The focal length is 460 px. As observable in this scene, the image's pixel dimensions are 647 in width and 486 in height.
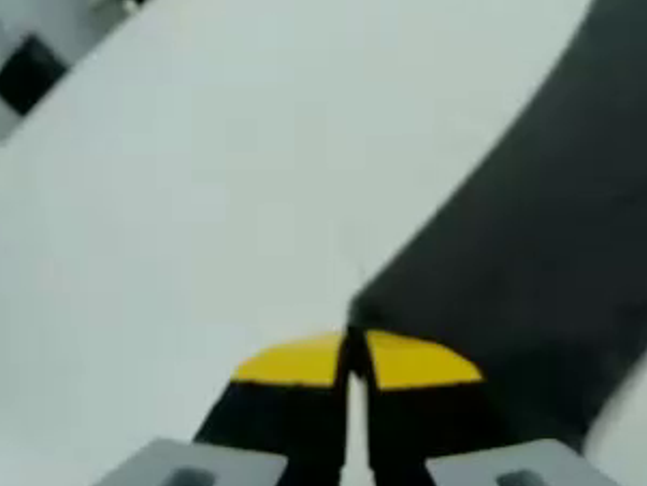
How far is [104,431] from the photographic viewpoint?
0.26 metres

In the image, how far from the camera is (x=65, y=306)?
358 millimetres

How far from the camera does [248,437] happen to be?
0.248 feet

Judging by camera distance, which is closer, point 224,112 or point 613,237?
point 613,237

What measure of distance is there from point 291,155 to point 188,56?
294 millimetres

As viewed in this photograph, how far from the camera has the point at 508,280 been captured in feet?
0.53

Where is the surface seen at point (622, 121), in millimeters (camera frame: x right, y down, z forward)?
(131, -47, 165)

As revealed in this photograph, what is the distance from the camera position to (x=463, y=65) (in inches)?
9.53

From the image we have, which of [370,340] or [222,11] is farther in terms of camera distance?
[222,11]

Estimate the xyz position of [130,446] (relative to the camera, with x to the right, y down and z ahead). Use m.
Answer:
(-0.114, 0.127, 0.239)

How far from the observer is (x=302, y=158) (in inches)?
10.97

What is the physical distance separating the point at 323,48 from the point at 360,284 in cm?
20.8

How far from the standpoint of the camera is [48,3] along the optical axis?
1.94 meters

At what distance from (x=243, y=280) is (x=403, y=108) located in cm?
13.3

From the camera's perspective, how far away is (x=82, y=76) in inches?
31.39

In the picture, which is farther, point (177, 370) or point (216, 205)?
point (216, 205)

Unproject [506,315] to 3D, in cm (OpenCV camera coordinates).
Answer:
(6.4, 2.8, 15.4)

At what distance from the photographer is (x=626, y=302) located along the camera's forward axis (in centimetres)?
13.6

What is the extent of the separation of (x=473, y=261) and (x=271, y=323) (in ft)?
0.35

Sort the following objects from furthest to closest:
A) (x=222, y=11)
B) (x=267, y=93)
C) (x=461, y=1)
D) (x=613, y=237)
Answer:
(x=222, y=11) → (x=267, y=93) → (x=461, y=1) → (x=613, y=237)

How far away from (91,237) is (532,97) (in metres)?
0.38

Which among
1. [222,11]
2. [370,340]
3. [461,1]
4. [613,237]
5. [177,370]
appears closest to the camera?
[370,340]

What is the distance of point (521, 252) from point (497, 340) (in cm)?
3.6
